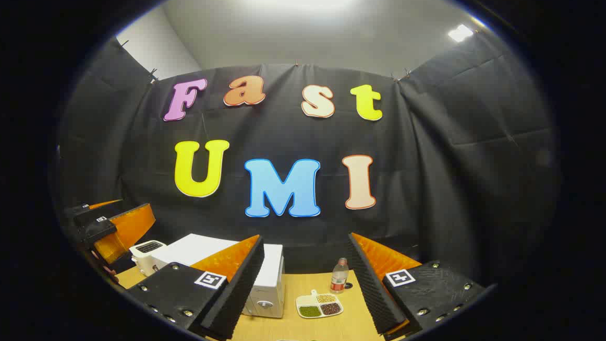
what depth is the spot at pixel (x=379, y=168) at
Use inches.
32.3 inches.
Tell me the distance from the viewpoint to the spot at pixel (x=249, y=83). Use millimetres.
764 millimetres.
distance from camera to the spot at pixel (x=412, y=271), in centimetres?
6.2 centimetres.
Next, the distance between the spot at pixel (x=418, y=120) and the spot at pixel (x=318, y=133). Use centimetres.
59.4 centimetres.
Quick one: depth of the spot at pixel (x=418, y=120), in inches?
29.2 inches.
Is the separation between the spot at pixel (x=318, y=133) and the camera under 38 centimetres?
No.
